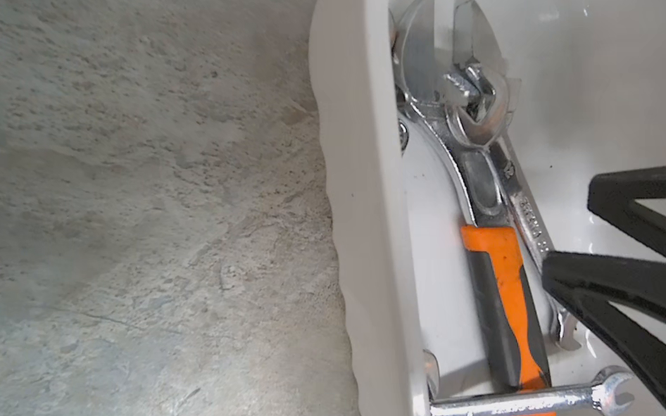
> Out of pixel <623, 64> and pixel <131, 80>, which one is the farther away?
Pixel <623, 64> sits farther back.
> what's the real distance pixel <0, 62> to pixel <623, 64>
Approximately 21.2 cm.
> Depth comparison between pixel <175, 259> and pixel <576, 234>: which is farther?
Pixel <576, 234> lies farther out.
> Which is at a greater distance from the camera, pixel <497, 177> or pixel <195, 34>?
Pixel <497, 177>, it's more distant.
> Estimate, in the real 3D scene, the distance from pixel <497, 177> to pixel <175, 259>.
Best guess: 11.6 cm.
